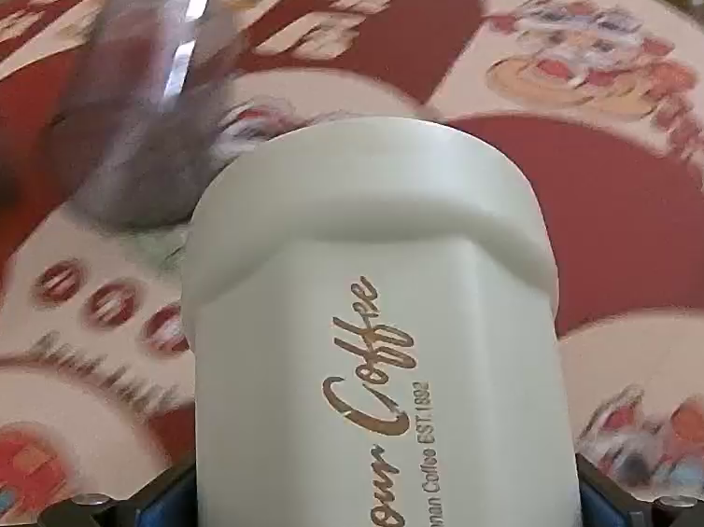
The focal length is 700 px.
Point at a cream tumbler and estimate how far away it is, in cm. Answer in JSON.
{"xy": [384, 447], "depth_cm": 10.3}
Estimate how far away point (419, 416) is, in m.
0.105
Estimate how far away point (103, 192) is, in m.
0.243
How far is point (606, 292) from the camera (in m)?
0.228
